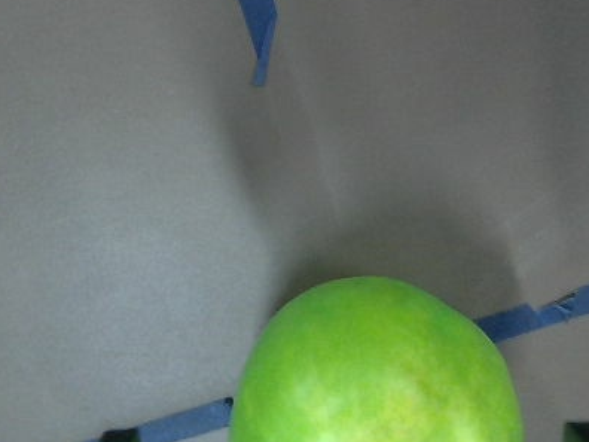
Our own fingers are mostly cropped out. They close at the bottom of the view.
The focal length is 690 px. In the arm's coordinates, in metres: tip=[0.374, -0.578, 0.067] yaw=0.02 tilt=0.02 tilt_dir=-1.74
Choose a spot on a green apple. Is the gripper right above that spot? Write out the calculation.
Green apple: at (377, 436)
Spot straight below the gripper: (346, 440)
Gap right in the image: about 0.007 m
Gap up in the image: about 0.001 m
Image right, in the arm's axes = (cos(yaw), sin(yaw)) = (cos(0.02), sin(0.02)) = (1.000, 0.020)
Image up, in the arm's axes = (-sin(yaw), cos(yaw)) = (-0.020, 1.000)
Move = gap right * image right + gap up * image up = 0.007 * (1.000, 0.020) + 0.001 * (-0.020, 1.000) = (0.007, 0.001) m
New position = tip + move = (0.374, -0.578) + (0.007, 0.001) = (0.381, -0.577) m
Distance to move = sqrt(0.007^2 + 0.001^2) = 0.007 m
Lined up (within 0.02 m)? 0.007 < 0.02, so yes
